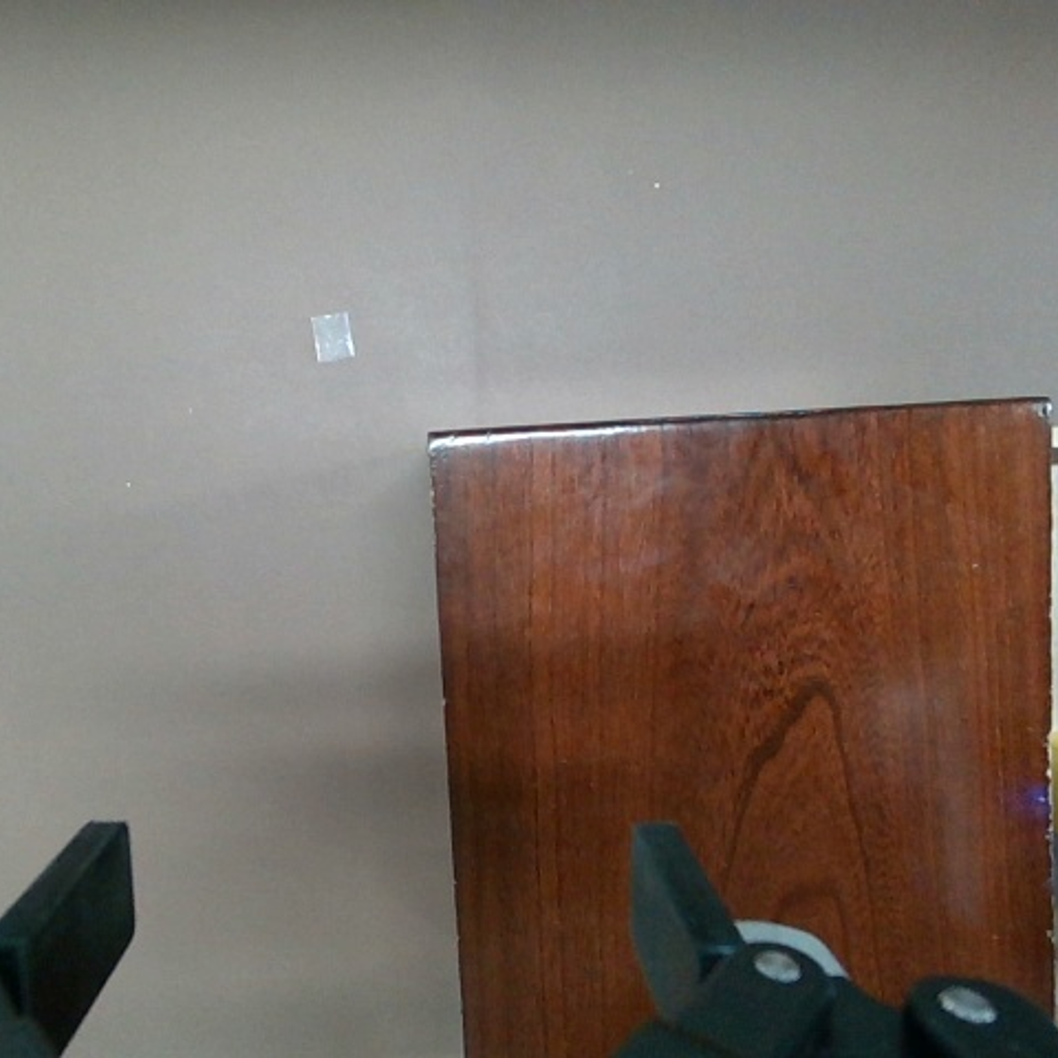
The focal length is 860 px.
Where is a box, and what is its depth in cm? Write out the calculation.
Position in the image: (739, 706)
Opposite edges: (448, 748), (1049, 714)
Span in pixels = √((1049 - 448)² + (748 - 714)²) = 602 px
True span ≈ 25.5 cm
Distance from the camera = focal length × true span / span in pixels = 860 × 25.5 / 602 = 36.4 cm
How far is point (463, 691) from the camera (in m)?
0.362
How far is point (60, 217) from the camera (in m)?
0.558
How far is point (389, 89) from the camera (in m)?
0.548
